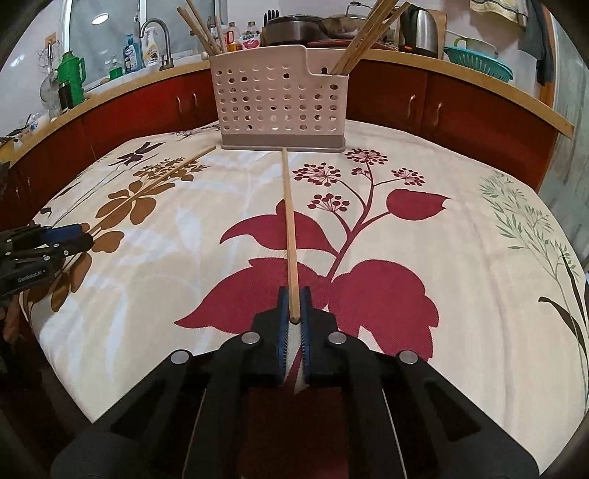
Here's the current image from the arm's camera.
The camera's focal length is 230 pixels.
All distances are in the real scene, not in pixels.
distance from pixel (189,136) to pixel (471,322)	502 millimetres
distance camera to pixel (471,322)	108 millimetres
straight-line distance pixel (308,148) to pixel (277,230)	162 millimetres
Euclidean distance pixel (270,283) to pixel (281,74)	242 millimetres
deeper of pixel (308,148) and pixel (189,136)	pixel (189,136)
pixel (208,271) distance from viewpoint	150 millimetres
